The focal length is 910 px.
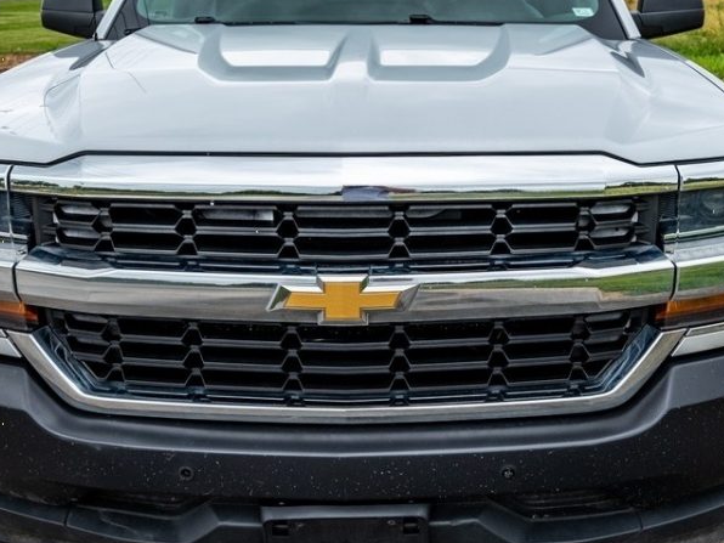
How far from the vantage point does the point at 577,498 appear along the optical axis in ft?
6.73

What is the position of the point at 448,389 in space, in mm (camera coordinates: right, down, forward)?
(189, 257, 2005)

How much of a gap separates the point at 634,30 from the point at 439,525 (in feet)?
6.45

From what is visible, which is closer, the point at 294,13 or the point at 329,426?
the point at 329,426

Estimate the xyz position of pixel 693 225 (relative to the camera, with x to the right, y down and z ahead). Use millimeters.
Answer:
(721, -101, 2008)

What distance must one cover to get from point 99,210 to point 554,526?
3.99 ft

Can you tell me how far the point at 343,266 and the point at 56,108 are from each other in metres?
0.85

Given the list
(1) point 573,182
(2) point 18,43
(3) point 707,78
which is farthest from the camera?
(2) point 18,43

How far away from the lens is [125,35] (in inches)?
122

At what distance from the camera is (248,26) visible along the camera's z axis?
10.0 feet

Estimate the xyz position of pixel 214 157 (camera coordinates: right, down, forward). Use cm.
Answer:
(-31, -24, 190)

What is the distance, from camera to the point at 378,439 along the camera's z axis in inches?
76.8

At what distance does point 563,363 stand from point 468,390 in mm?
216

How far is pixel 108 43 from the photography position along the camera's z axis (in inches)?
118

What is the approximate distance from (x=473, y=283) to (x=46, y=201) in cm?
94

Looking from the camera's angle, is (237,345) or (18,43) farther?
(18,43)

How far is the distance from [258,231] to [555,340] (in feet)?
2.26

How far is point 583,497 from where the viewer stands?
205 cm

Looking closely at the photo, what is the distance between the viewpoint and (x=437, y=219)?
1908 millimetres

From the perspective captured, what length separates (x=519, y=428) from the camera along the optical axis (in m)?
1.98

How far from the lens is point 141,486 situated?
1962mm

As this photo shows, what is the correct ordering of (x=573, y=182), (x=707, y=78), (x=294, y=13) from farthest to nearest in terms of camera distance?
(x=294, y=13)
(x=707, y=78)
(x=573, y=182)

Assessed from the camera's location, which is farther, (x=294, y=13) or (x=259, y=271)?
(x=294, y=13)
